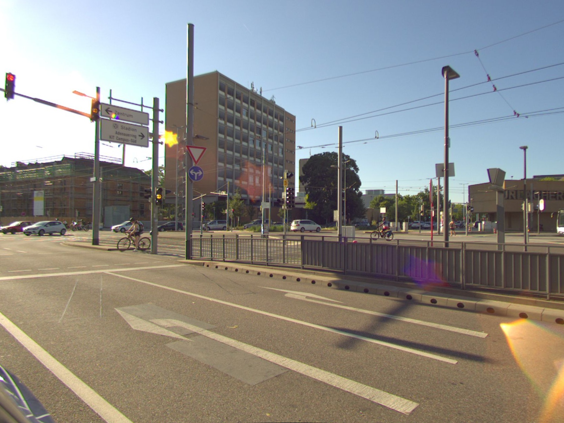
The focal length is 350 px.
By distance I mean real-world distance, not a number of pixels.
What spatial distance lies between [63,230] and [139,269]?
33497mm

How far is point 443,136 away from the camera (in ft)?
24.4

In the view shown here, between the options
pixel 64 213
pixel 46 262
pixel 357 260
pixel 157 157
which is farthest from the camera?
pixel 64 213

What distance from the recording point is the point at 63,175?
234 feet

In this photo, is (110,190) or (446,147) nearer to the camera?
(446,147)

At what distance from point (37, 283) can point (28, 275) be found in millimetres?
1495

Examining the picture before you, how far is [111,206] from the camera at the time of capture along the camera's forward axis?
3010 inches

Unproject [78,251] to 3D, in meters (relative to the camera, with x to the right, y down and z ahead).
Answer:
(-9.73, 1.86, 17.18)

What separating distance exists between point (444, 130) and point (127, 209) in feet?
233

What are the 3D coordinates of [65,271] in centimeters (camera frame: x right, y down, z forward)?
(-607, 165, 1006)

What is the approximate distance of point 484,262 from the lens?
6794 mm

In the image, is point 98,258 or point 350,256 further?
point 98,258

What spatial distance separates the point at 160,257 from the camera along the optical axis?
14689 millimetres

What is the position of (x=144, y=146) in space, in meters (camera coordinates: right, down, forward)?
(-6.05, -2.78, 15.74)

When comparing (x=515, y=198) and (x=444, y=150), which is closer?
(x=444, y=150)

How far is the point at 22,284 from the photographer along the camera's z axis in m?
7.96

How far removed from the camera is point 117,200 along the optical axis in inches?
3007

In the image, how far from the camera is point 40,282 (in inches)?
321

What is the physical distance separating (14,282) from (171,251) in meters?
10.1

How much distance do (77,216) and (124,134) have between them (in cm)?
5288

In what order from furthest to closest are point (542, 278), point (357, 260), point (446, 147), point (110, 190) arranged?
point (110, 190), point (357, 260), point (446, 147), point (542, 278)

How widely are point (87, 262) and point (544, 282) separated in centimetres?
1302

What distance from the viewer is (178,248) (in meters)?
20.8
